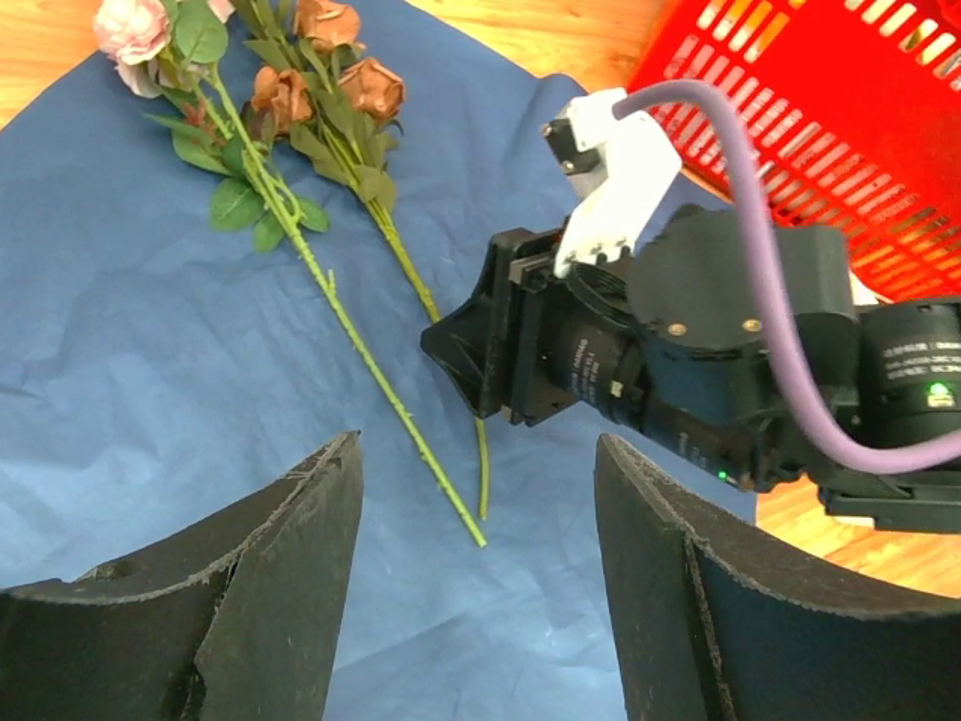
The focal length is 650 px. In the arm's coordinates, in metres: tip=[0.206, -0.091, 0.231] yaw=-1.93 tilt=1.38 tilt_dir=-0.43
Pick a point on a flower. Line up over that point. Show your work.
Flower: at (370, 86)
Where the gripper would land: (321, 585)
Error right in the picture ~ -0.012 m, ignoring height (the point only appears right of the landing spot because of the viewpoint)
Error up in the picture ~ 0.319 m
Picture right, in the arm's axes = (cos(yaw), sin(yaw)) = (cos(-1.93), sin(-1.93)) = (-0.352, -0.936)
Picture up, in the arm's axes = (-sin(yaw), cos(yaw)) = (0.936, -0.352)
Move = error right * picture right + error up * picture up = -0.012 * (-0.352, -0.936) + 0.319 * (0.936, -0.352) = (0.303, -0.101) m
Target = tip + move = (0.206, -0.091) + (0.303, -0.101) = (0.509, -0.192) m
Length of the move = sqrt(0.303**2 + (-0.101)**2) = 0.319 m
Lined up already (within 0.02 m)? 0.319 >= 0.02, so no
